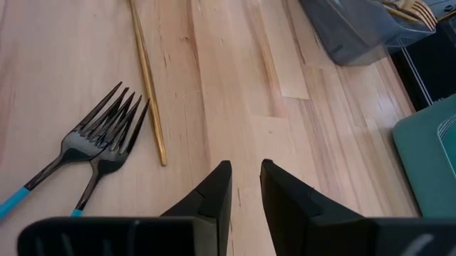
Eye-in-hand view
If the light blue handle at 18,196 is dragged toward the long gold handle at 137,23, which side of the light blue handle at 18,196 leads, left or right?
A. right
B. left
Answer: A
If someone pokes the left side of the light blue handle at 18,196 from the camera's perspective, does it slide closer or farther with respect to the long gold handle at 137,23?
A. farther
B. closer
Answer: B
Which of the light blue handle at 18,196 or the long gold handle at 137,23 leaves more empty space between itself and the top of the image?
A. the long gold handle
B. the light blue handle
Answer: B
